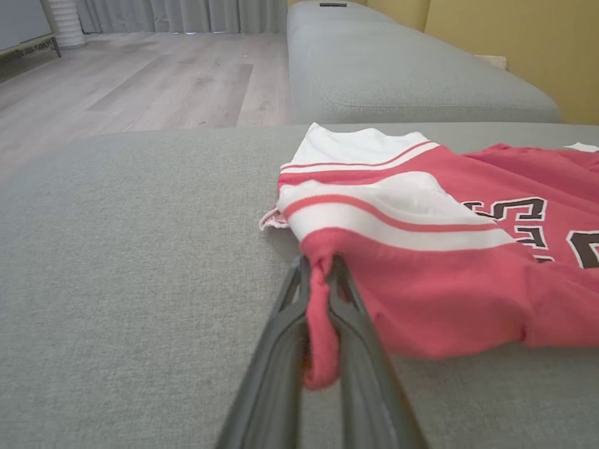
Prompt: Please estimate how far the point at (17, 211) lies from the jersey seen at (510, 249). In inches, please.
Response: 14.8 inches

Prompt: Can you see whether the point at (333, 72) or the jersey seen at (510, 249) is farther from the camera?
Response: The point at (333, 72)

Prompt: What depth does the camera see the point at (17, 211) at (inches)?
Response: 10.6 inches

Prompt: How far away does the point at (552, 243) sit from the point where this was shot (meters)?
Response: 0.198 meters

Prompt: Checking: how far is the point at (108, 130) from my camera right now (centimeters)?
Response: 129.0 centimeters

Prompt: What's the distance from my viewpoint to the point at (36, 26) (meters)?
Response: 2.098 meters

